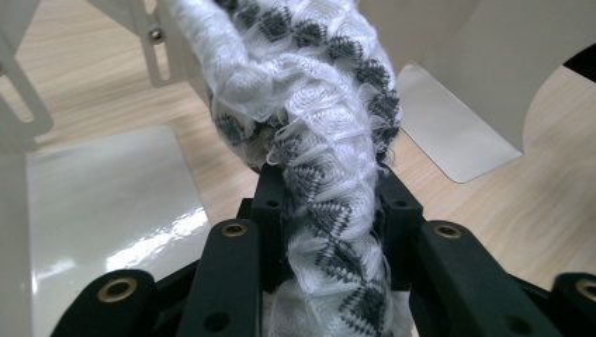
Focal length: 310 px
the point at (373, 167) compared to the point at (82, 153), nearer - the point at (373, 167)
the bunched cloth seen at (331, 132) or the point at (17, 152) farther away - the point at (17, 152)
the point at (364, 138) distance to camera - 0.082 metres
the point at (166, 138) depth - 0.209 metres
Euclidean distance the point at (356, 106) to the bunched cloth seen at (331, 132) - 0.012 metres
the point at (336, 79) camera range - 0.083 metres
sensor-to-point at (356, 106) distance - 0.083 metres
